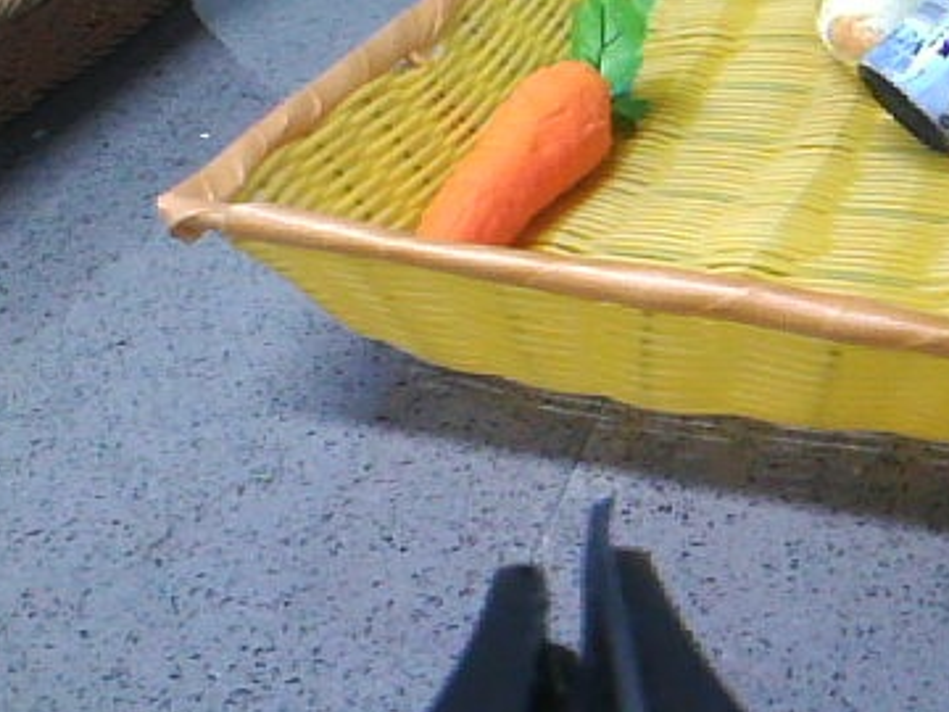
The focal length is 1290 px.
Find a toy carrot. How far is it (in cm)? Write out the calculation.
Location: (544, 138)
Edge pixels: (515, 87), (606, 149)
Apparent size = √((606 − 515)² + (149 − 87)²) = 110 px
Actual size ≈ 3.9 cm
Distance from the camera = focal length × actual size ÷ apparent size = 1290 × 3.9 ÷ 110 = 45.7 cm
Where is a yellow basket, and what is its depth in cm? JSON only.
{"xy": [773, 257], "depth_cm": 42.8}
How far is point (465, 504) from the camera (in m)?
0.355
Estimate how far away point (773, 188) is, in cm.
46.6
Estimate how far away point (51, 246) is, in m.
0.484
